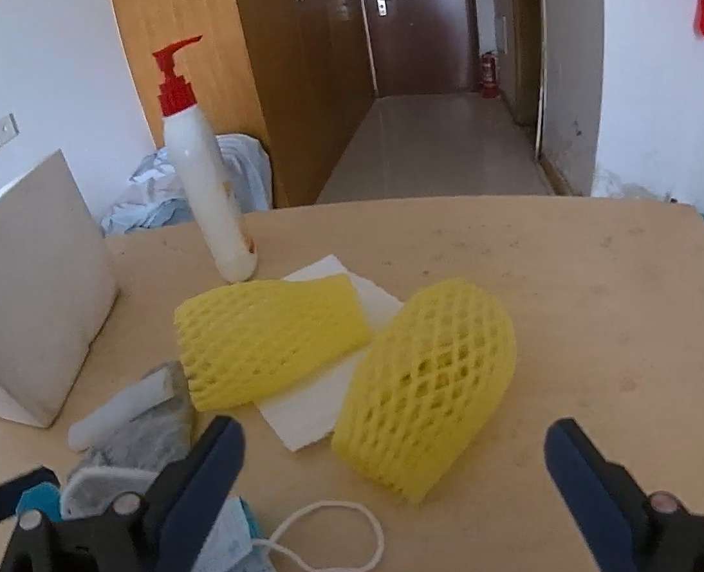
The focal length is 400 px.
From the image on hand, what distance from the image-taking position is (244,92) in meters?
1.401

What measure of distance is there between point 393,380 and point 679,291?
0.235m

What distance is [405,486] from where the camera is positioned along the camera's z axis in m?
0.150

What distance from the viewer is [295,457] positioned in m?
0.193

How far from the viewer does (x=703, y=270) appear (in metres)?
0.225

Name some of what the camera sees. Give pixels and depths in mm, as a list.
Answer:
- pump bottle (207, 176): 261 mm
- desk (619, 324): 211 mm

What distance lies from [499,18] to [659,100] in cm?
230.2

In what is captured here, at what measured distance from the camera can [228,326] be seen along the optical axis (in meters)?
0.212

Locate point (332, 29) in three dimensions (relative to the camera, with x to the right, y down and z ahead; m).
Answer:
(-0.177, -1.725, 2.255)

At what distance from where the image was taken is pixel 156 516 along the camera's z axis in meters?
0.065

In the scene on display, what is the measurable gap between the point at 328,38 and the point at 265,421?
260.1 centimetres

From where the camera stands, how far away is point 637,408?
16.6 cm

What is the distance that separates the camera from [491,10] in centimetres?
279.8

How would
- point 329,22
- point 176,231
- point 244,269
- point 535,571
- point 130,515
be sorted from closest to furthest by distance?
point 130,515 < point 535,571 < point 244,269 < point 176,231 < point 329,22

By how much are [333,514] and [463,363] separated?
95 mm

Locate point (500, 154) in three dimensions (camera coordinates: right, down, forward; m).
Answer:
(0.875, -0.812, 2.175)

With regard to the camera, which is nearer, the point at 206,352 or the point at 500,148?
the point at 206,352

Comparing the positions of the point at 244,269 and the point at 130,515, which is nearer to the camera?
the point at 130,515
